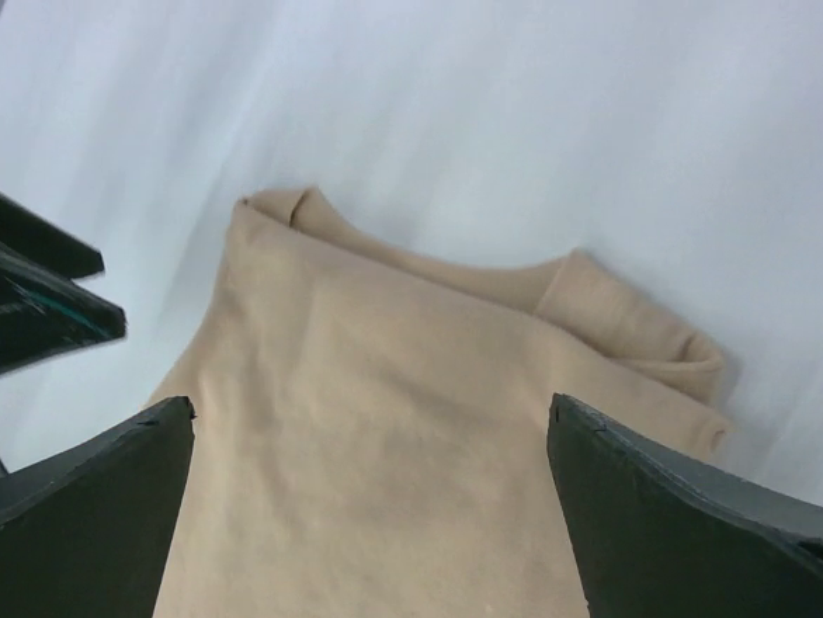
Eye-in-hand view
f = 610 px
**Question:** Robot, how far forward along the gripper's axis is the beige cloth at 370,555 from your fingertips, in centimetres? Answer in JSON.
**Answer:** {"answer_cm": 1.5}

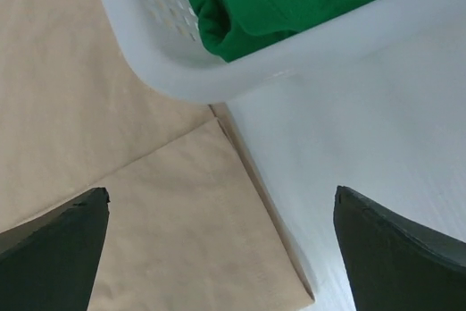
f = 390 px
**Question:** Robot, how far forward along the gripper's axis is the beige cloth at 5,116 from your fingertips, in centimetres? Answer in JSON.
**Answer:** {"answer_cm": 11.8}

